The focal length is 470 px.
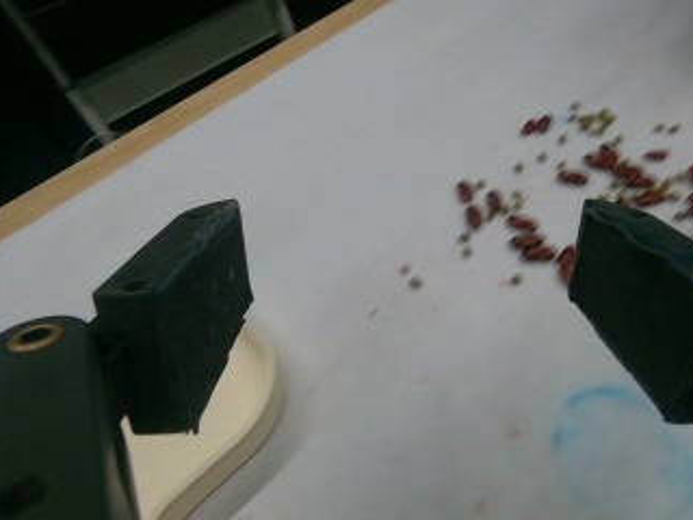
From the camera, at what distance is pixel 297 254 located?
0.271 metres

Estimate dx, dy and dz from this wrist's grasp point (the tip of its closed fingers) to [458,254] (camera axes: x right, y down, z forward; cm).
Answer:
(4.4, 0.2, 13.2)

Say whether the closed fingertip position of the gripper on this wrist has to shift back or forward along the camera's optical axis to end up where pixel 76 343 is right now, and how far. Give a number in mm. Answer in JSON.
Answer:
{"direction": "back", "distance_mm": 35}

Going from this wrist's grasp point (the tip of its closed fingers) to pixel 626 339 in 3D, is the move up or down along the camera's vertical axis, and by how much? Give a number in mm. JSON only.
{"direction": "down", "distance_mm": 20}

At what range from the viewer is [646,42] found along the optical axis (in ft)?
1.070

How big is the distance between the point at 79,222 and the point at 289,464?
0.261 metres

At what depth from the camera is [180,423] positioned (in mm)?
82

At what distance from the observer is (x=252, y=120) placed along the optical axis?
0.395 metres

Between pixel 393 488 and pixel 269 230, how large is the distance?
0.558 feet

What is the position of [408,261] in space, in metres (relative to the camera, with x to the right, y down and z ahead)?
(0.033, 0.001, 0.245)

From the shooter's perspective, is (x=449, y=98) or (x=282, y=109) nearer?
(x=449, y=98)

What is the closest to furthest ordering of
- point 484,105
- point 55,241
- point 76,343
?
point 76,343
point 484,105
point 55,241

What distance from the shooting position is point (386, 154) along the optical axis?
12.36 inches

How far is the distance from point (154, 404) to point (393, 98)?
32.5cm

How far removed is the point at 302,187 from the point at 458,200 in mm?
105

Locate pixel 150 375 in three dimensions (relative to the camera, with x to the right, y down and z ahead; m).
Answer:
(-0.032, 0.019, 0.079)

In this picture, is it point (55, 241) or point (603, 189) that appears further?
point (55, 241)

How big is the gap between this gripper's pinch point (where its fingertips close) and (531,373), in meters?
0.112

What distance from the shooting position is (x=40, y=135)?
4.991 ft

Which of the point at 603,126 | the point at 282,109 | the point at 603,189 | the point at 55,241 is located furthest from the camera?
the point at 282,109

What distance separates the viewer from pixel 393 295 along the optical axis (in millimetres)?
232

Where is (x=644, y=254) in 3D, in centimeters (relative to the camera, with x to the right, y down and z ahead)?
(5.5, -0.1, 8.1)

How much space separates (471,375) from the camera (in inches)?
7.59

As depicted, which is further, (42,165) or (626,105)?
(42,165)

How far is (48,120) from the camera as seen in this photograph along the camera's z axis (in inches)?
59.48

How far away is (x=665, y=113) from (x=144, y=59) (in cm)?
164.7

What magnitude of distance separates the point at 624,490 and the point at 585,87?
0.261 m
